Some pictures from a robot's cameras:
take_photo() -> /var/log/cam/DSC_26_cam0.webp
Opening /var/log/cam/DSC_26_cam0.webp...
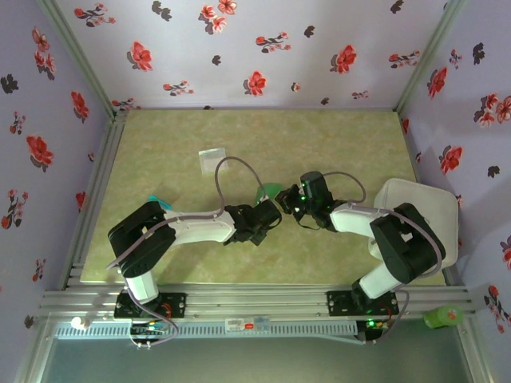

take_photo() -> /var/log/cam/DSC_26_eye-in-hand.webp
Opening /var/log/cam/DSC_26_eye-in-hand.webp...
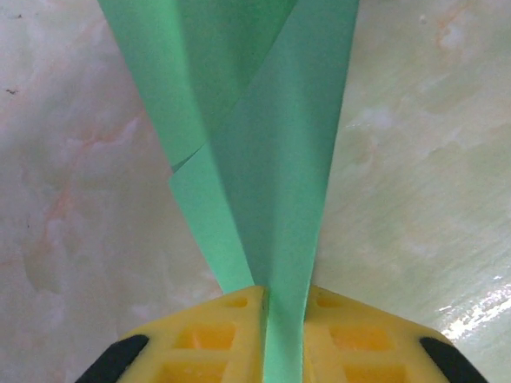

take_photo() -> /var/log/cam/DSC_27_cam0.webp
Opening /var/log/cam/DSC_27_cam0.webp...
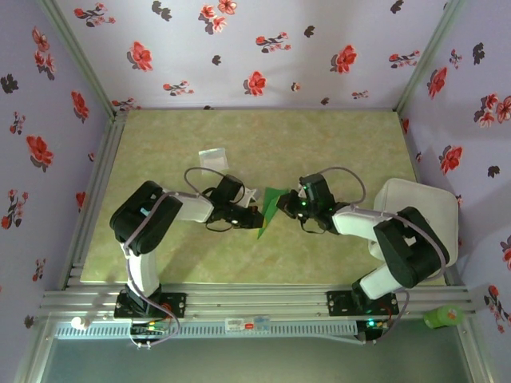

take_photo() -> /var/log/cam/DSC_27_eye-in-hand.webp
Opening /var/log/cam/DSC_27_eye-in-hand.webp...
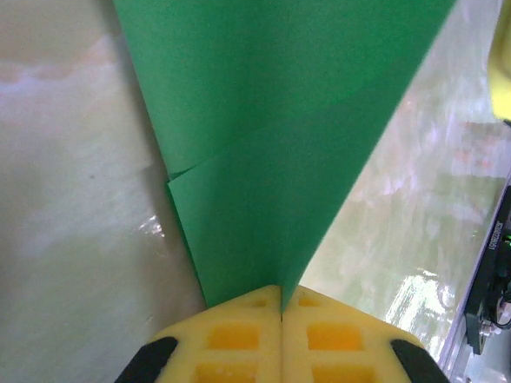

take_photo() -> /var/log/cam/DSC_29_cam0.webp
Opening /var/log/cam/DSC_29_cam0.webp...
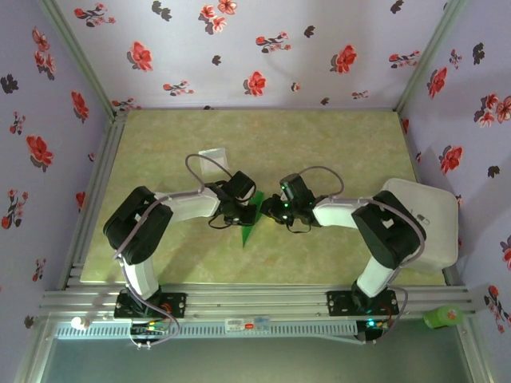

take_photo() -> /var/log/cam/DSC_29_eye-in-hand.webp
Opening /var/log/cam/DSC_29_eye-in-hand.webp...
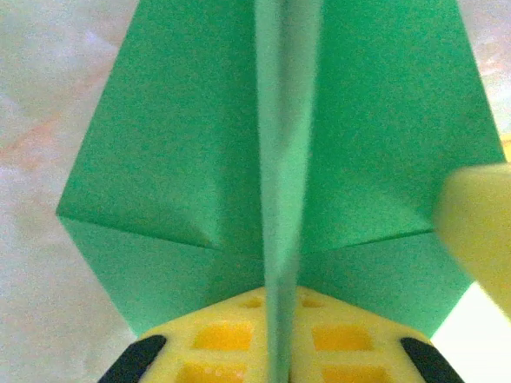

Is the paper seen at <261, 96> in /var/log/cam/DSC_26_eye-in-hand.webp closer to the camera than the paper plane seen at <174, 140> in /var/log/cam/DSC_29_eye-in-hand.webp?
no
